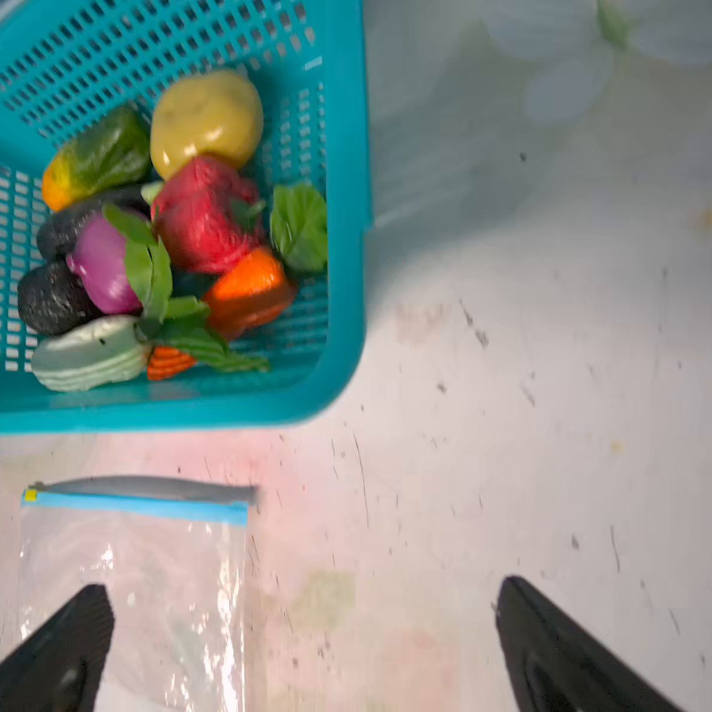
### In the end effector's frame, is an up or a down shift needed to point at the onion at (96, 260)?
In the gripper's frame, the vertical direction toward the onion at (96, 260) is up.

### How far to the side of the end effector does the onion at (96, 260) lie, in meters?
From here, 0.136 m to the left.

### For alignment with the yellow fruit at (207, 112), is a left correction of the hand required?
Yes

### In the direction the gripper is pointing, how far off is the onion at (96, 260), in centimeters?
Estimated 21.8 cm.

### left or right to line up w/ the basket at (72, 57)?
For the basket at (72, 57), it's left.

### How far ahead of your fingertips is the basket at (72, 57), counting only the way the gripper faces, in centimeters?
Estimated 27.7 cm.

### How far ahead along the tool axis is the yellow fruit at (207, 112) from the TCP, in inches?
It's 9.1 in.

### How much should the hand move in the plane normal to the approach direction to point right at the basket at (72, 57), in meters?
Move the gripper 0.151 m to the left and 0.144 m up.

